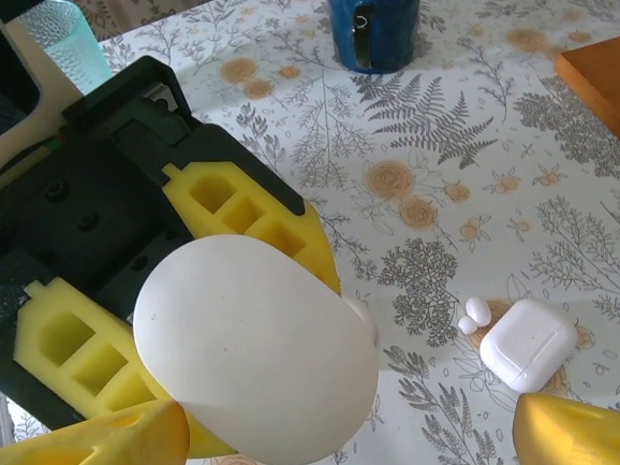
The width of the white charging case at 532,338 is 0.057 m.
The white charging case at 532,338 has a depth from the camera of 0.261 m.
